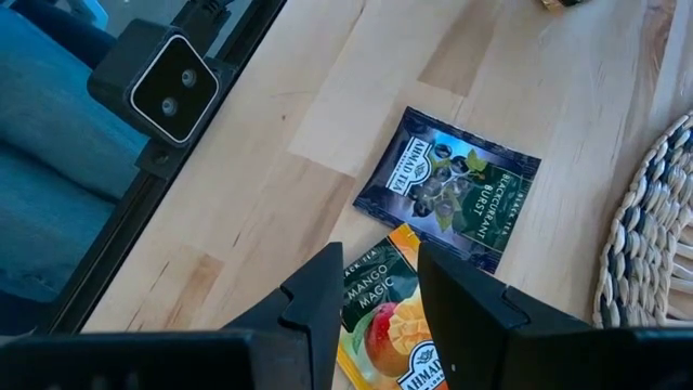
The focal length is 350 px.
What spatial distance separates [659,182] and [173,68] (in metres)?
0.243

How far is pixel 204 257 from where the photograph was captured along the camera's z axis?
7.05 inches

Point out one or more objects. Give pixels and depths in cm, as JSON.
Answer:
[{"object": "table", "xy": [541, 99], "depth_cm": 19.4}, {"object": "crinkled dark blackcurrant sachet", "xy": [449, 184], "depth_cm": 18.0}]

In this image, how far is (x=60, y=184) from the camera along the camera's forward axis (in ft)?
1.227

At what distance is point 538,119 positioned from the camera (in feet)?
0.626

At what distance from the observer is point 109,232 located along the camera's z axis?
18.7 centimetres

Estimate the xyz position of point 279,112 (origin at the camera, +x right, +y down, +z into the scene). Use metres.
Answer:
(-0.043, -0.048, 0.203)

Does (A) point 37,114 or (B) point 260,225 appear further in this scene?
(A) point 37,114

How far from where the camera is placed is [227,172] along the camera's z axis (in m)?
0.193

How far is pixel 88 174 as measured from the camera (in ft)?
1.261

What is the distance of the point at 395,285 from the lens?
16.5cm

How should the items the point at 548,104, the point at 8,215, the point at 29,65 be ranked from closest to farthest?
the point at 548,104
the point at 8,215
the point at 29,65

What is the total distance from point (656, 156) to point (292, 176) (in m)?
0.188

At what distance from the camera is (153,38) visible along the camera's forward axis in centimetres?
15.9

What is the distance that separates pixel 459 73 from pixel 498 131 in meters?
0.042

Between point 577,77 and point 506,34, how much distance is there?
0.157 ft

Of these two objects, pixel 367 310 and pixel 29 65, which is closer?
pixel 367 310

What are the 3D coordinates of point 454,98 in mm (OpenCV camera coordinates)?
(57, -55, 198)
